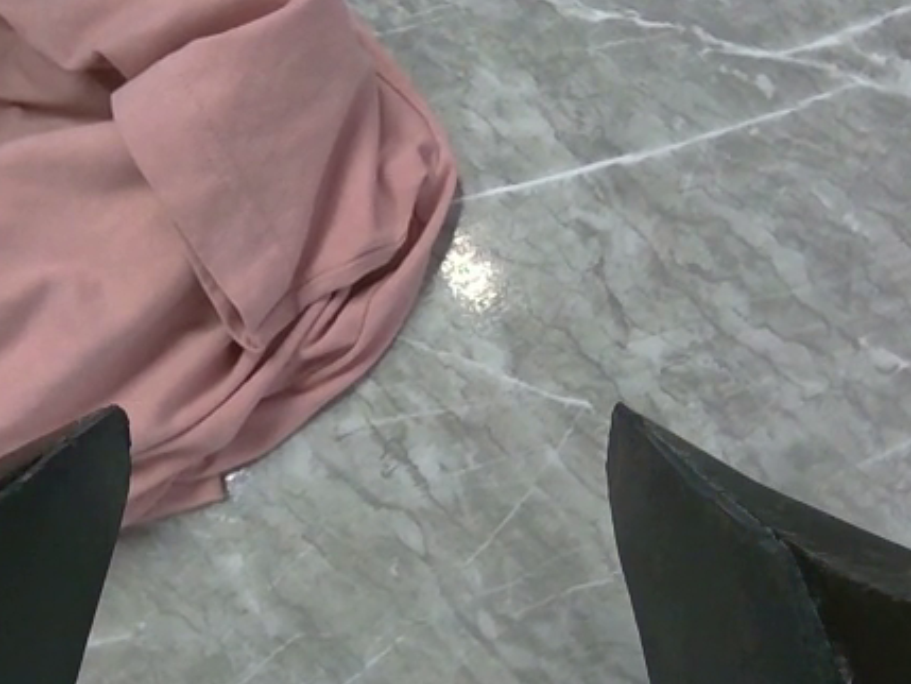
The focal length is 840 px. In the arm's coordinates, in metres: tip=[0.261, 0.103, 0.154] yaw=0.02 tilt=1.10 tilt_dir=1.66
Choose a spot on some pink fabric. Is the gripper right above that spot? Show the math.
Pink fabric: at (75, 151)
Where the gripper would land: (436, 469)
Error right in the picture: about -0.105 m
Error up in the picture: about 0.094 m
Picture right, in the arm's axes = (cos(yaw), sin(yaw)) = (cos(0.02), sin(0.02)) = (1.000, 0.020)
Picture up, in the arm's axes = (-sin(yaw), cos(yaw)) = (-0.020, 1.000)
Move = error right * picture right + error up * picture up = -0.105 * (1.000, 0.020) + 0.094 * (-0.020, 1.000) = (-0.107, 0.092) m
Goal = tip + move = (0.261, 0.103) + (-0.107, 0.092) = (0.154, 0.195) m
Distance to move = sqrt((-0.107)^2 + 0.092^2) = 0.141 m
Lined up (within 0.02 m)? 0.141 >= 0.02, so no
